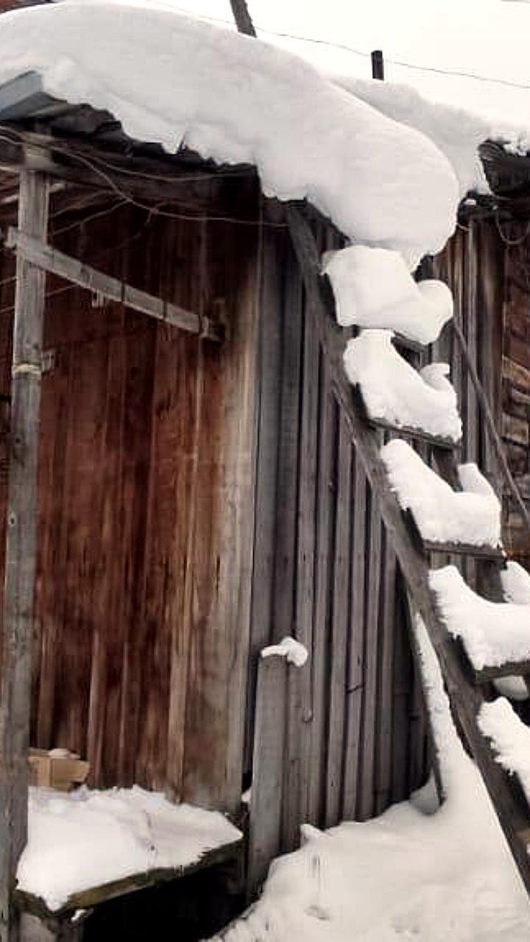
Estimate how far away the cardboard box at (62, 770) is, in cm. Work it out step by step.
Endpoints: (28, 769), (90, 769)
Actual size ≈ 34.7 cm
Apparent size = 90 - 28 = 62 px
Focal length ≈ 980 px
Depth = focal length · actual size / apparent size = 980 · 34.7 / 62 = 548.5 cm
